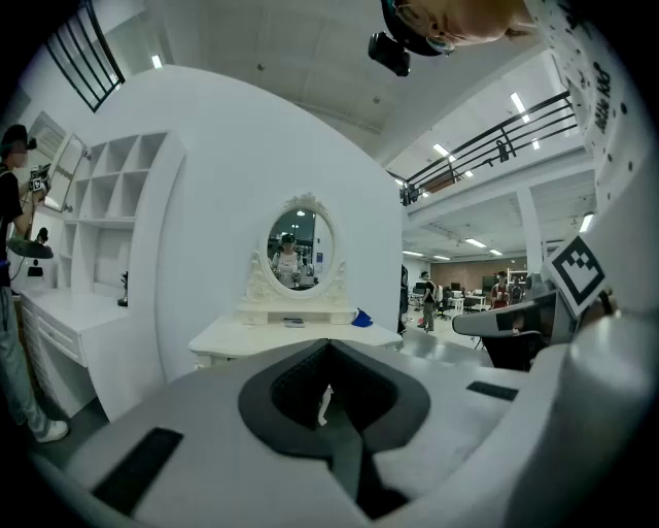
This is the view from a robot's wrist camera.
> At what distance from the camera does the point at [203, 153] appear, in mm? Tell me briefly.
From the viewpoint of this photo, the point at [203, 153] is 808 mm away.
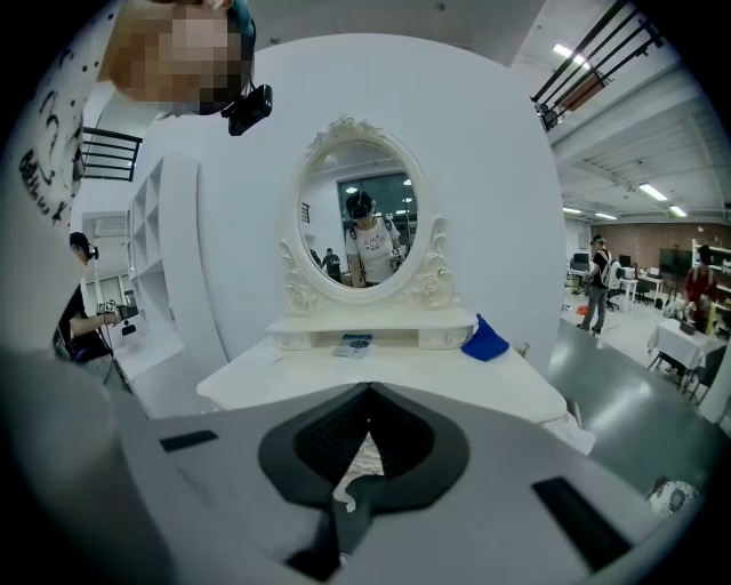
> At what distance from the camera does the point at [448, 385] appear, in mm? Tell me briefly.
From the viewpoint of this photo, the point at [448, 385] is 359 mm away.
